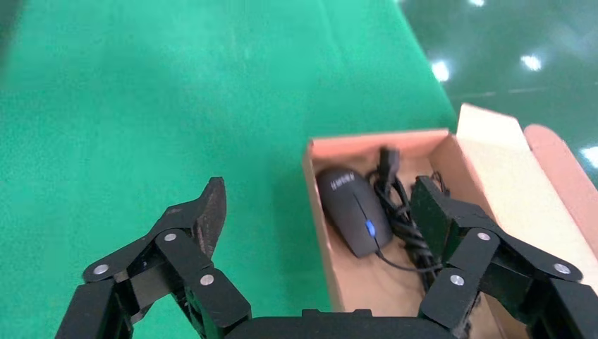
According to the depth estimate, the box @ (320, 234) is 12.2 in from the camera.
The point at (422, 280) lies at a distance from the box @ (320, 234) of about 4.6 in.
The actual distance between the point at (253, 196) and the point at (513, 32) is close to 23.5 in.
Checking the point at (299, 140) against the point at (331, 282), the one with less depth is the point at (331, 282).
